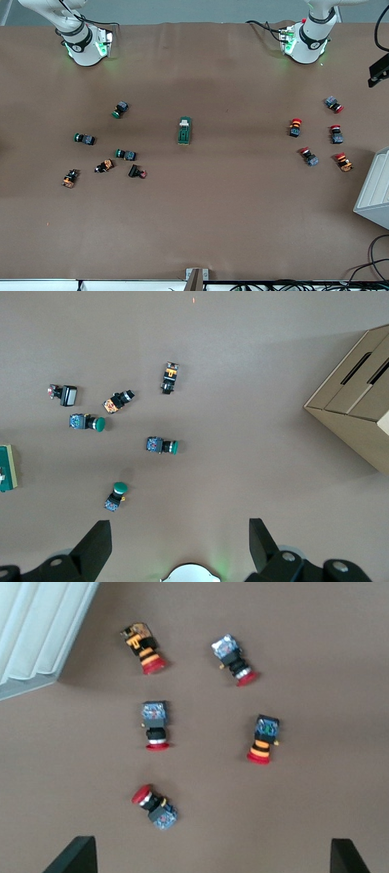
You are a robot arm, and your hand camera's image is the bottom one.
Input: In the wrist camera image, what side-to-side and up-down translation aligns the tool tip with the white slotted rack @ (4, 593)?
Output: 22.3 cm to the left and 15.9 cm up.
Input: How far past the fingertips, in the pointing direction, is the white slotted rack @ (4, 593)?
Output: About 24.3 cm, forward only.
